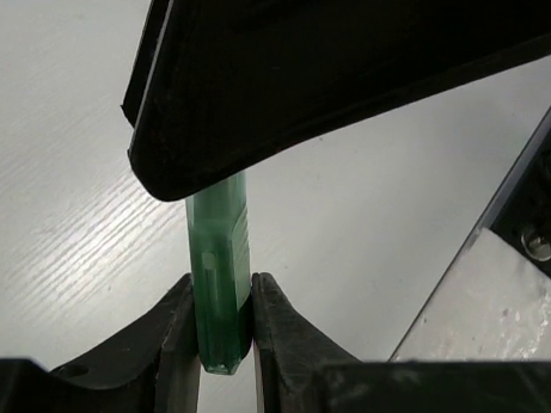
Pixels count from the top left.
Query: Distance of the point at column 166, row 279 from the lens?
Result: 11.7 inches
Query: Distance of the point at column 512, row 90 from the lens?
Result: 18.8 inches
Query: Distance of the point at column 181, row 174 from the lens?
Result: 3.5 inches
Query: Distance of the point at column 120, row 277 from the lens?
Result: 11.4 inches
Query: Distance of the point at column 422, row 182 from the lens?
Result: 15.6 inches
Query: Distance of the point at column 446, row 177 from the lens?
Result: 15.9 inches
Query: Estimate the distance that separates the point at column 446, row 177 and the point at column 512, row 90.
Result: 5.8 inches
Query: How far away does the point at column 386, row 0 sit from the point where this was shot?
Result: 3.0 inches
